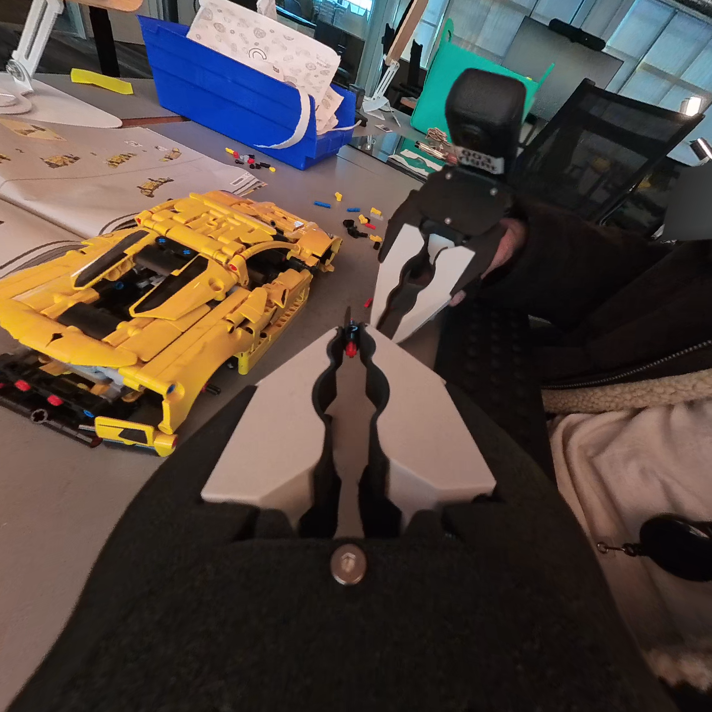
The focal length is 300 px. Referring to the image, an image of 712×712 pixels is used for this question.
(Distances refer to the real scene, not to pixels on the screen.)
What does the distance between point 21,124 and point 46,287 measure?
30.2 cm

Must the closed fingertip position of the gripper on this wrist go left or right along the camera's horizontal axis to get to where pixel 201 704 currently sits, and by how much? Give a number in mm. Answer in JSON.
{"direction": "left", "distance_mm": 19}

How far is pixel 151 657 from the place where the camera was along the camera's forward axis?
40 millimetres

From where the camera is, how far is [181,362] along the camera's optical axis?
0.147 m

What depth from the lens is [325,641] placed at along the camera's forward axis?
0.042 m

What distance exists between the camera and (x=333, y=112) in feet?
1.776

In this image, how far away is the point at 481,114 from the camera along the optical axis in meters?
0.172

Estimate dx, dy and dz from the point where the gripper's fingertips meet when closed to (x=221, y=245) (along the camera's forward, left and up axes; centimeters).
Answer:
(3.3, 8.3, 5.4)

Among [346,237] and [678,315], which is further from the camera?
[346,237]

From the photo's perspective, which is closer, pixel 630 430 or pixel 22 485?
pixel 22 485

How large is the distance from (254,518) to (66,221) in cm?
30.4

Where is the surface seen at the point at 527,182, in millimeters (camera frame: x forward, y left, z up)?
(1162, -667, 674)

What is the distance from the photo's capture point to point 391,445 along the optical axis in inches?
2.96

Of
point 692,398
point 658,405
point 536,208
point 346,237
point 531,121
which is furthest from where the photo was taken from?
point 531,121

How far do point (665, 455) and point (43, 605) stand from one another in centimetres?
35.0

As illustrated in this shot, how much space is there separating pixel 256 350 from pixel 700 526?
0.284m

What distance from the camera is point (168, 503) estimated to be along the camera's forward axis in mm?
62

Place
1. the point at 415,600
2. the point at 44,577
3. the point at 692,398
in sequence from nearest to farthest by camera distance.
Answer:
the point at 415,600, the point at 44,577, the point at 692,398

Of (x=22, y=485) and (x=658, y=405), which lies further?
(x=658, y=405)

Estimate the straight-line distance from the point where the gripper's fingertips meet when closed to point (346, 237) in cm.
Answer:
27.7

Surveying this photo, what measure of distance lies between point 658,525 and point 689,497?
3.1 centimetres

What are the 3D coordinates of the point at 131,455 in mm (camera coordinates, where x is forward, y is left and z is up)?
(155, 117, -52)

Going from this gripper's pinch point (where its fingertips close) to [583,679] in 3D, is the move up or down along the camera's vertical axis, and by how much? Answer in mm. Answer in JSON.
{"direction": "down", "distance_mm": 56}

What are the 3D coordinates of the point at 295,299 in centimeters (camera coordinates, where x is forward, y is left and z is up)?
(24.8, 5.0, 4.7)

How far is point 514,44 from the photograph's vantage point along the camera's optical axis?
4.696 m

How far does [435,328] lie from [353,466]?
18.5 centimetres

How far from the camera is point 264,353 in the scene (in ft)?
0.739
